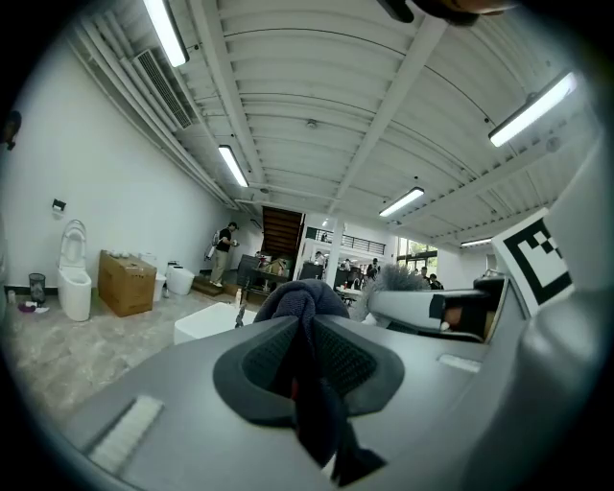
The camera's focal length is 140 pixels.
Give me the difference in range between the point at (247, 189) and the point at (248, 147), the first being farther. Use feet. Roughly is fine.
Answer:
5 feet
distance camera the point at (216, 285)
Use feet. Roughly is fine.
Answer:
10 feet
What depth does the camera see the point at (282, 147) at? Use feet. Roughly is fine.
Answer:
7 feet
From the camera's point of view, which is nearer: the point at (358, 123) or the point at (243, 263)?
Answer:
The point at (358, 123)
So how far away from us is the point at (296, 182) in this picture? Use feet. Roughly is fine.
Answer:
10 feet
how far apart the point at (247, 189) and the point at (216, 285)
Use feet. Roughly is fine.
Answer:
8 feet
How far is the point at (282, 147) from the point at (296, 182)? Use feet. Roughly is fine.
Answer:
3 feet
